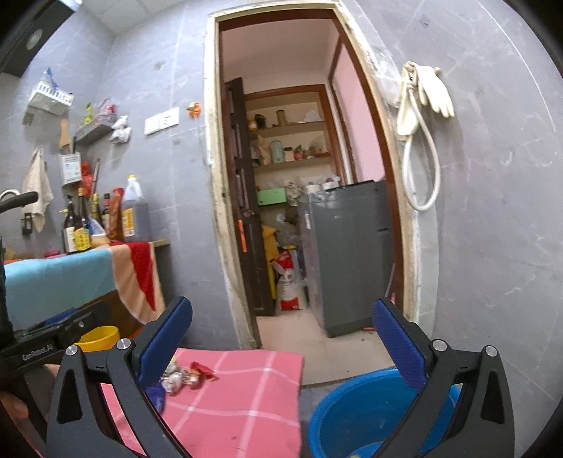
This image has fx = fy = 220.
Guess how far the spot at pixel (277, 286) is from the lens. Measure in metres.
1.612 m
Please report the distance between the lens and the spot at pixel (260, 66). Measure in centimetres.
162.1 cm
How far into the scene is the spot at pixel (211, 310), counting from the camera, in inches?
29.3 in
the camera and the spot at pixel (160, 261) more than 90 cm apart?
nope
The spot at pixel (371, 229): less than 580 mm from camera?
nope
